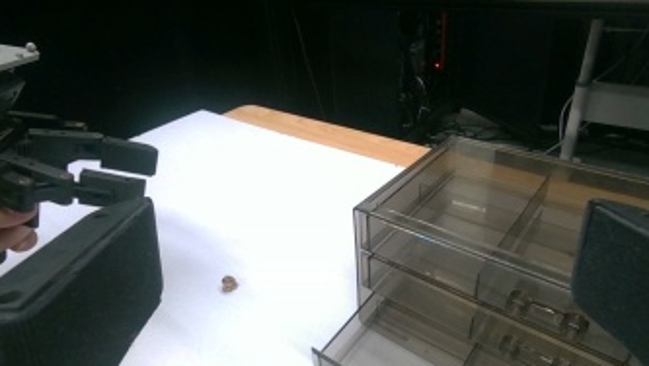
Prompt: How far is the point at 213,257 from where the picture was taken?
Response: 392 millimeters.

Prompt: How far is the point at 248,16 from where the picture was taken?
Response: 1337 millimeters.

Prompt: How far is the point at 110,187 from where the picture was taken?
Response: 275 millimeters.

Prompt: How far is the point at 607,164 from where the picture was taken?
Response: 1775 millimeters.

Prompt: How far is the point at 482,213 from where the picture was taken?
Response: 338 millimeters.

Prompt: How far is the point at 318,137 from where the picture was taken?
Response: 654 millimeters.

